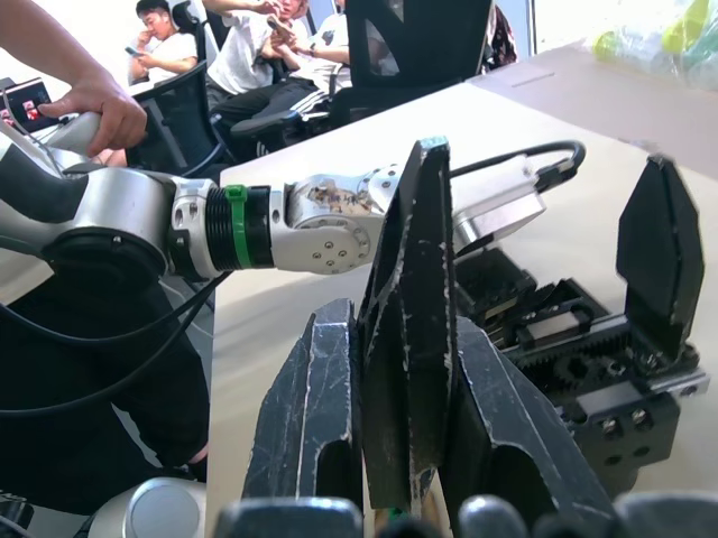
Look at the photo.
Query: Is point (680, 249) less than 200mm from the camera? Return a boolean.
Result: true
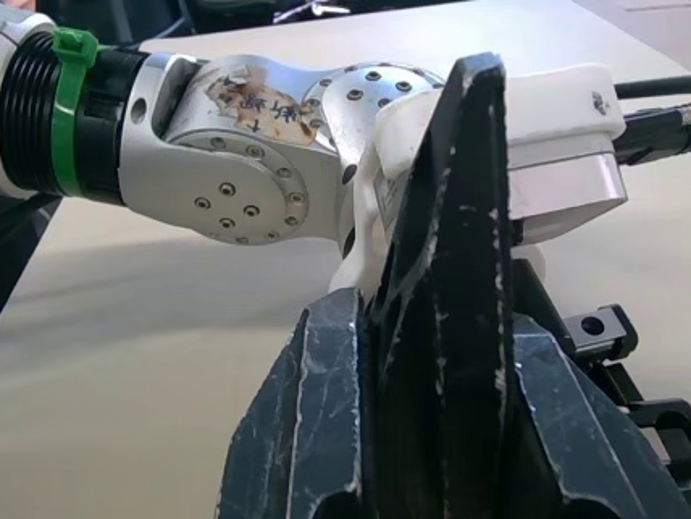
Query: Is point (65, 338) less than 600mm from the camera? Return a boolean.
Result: true
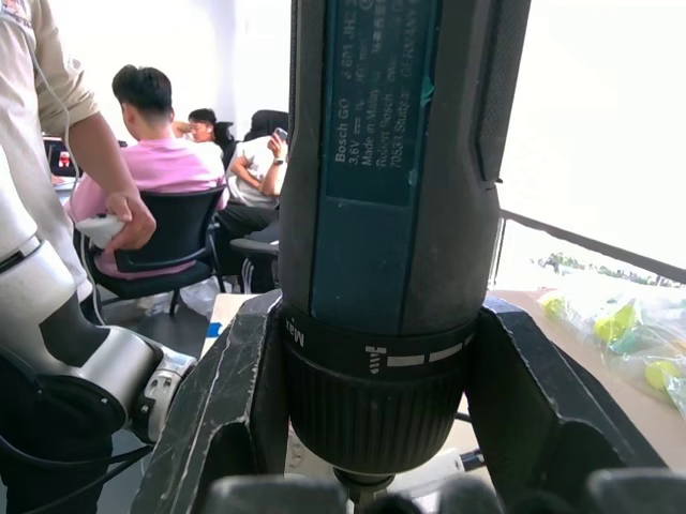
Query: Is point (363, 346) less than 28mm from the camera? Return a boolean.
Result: false
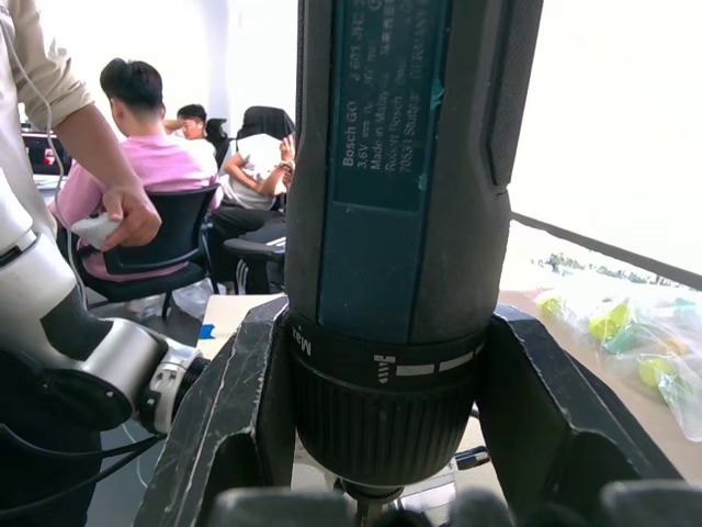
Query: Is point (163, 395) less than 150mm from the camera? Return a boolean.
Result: false
